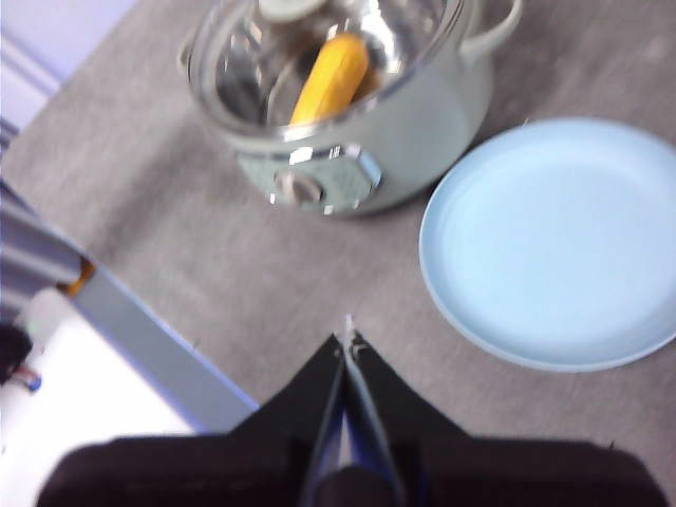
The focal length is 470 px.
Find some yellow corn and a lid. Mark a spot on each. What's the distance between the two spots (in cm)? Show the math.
Yellow corn: at (341, 63), depth ≈ 41.9 cm
Lid: at (255, 48), depth ≈ 45.5 cm
Difference in the image plane ≈ 8.8 cm
Depth difference = 45.5 - 41.9 = 3.6 cm
Straight-line distance = √(difference in the image plane² + depth difference²) = √(8.8² + 3.6²) = 9.5 cm
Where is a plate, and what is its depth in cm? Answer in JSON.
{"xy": [547, 232], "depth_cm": 37.0}
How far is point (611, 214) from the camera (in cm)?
35.8
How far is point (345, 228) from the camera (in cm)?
44.9
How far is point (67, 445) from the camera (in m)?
0.47
